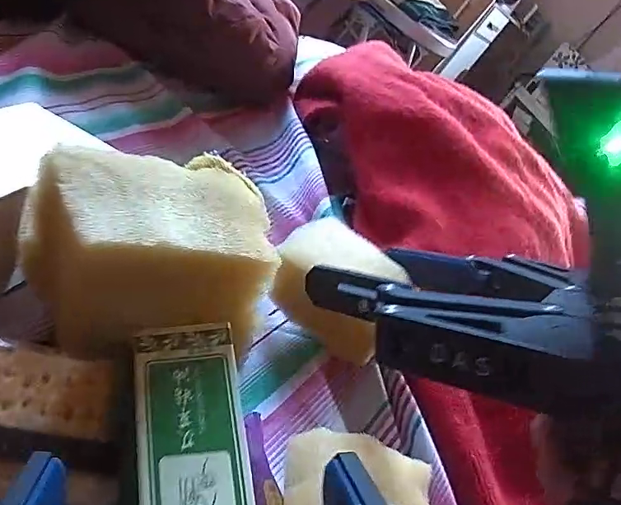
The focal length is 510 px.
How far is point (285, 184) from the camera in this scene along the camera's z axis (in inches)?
13.76

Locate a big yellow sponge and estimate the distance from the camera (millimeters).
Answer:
[141,244], 136 millimeters

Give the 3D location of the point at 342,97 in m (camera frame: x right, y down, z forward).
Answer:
(0.027, -0.116, 0.368)

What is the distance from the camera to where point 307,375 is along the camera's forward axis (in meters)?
0.249

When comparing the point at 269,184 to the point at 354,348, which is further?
the point at 269,184

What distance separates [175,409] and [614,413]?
13.5 centimetres

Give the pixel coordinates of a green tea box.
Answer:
(194, 450)

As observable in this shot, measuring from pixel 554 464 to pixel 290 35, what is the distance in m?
0.387

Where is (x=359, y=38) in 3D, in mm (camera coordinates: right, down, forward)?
(200, -746, 1663)

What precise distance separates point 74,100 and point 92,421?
23.1 centimetres

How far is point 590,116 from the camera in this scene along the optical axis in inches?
5.21

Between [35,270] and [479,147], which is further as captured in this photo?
[479,147]

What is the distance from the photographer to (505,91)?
2599 millimetres

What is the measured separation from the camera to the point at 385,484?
0.178 meters

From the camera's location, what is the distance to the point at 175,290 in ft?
0.497

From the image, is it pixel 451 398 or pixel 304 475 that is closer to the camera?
pixel 304 475

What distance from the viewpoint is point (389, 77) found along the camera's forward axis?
384mm

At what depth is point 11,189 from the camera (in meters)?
0.139

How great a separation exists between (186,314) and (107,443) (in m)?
0.049
